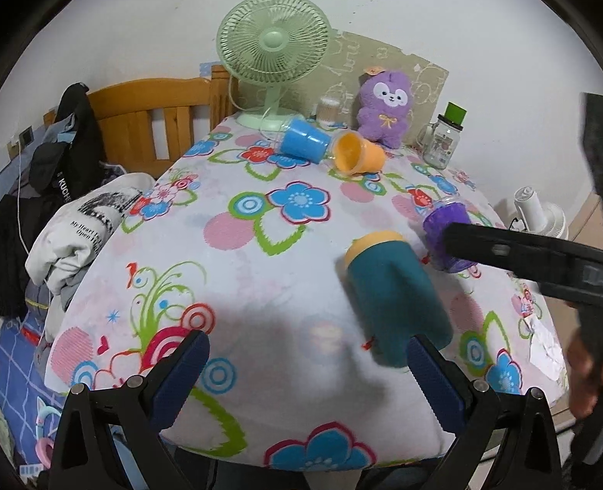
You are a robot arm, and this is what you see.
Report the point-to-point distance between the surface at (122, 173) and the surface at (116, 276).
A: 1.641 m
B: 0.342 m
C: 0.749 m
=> C
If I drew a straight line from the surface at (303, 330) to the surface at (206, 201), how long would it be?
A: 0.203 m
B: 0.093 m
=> A
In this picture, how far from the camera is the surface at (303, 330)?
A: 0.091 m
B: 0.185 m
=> B
